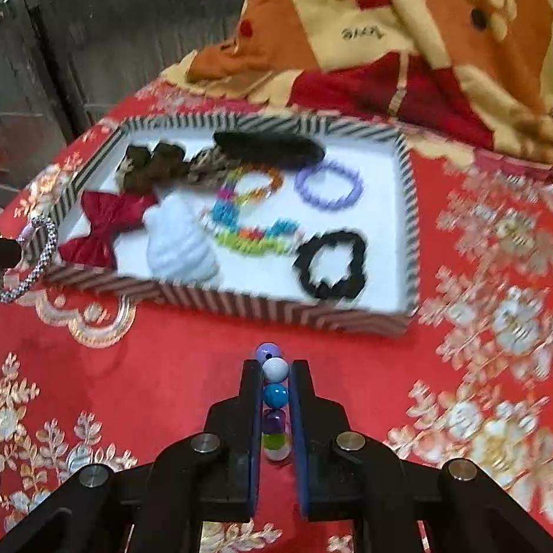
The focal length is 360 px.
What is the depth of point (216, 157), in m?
0.36
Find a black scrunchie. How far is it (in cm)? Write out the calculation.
Position in the image: (350, 288)
Opposite edges: (293, 265), (364, 265)
Span in pixels = 364 − 293 = 71 px
Actual span ≈ 5.5 cm
Distance from the camera = focal length × actual span / span in pixels = 360 × 5.5 / 71 = 27.9 cm
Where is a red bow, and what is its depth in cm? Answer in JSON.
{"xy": [112, 214], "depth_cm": 31.1}
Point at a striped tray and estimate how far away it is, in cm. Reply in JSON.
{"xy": [307, 312], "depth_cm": 23.7}
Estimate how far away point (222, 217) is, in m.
0.32
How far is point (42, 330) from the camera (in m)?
0.27
